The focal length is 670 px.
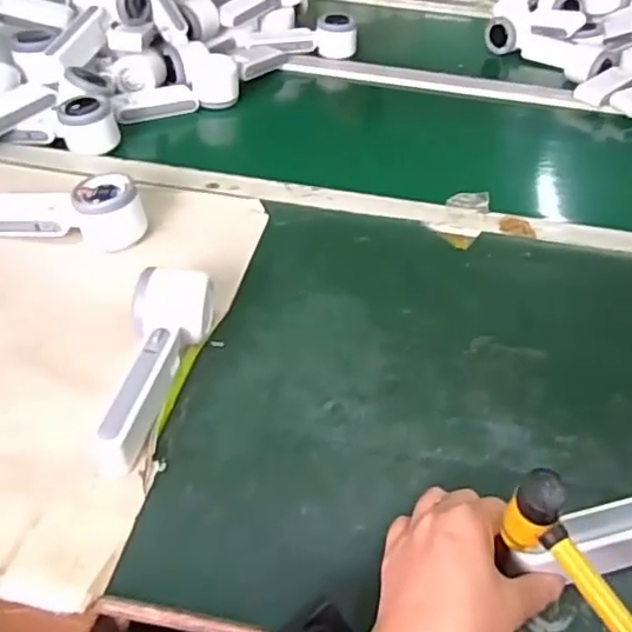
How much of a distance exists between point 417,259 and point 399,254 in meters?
0.017

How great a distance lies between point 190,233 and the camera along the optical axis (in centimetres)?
64.8

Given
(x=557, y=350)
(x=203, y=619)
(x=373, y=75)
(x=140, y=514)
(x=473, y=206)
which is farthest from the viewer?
(x=373, y=75)

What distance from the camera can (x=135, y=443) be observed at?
0.464 meters

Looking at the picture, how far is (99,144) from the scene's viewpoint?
0.743 meters

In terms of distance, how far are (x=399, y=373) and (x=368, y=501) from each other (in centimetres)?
11.0

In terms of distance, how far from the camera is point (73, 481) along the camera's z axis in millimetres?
456

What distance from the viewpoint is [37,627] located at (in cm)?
92.6

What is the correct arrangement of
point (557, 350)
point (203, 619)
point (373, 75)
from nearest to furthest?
point (203, 619) → point (557, 350) → point (373, 75)

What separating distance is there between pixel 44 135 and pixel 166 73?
19.3 centimetres

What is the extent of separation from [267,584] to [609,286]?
0.408 m

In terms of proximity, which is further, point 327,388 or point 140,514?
point 327,388

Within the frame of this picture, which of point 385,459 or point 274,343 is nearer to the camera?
point 385,459

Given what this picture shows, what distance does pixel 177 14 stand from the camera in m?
0.861

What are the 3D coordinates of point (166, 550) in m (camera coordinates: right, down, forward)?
(-0.089, 0.140, 0.428)

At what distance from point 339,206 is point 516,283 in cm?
19.4

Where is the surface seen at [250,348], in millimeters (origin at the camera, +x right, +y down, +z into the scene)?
(-52, 25, 549)

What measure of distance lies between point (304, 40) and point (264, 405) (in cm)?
65.4

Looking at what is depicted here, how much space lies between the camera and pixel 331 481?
1.531 feet

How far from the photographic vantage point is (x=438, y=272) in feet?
2.047

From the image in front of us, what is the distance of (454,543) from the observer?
359 mm

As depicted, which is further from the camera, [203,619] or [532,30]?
[532,30]

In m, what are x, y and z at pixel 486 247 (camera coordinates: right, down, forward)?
(0.168, -0.068, 0.647)
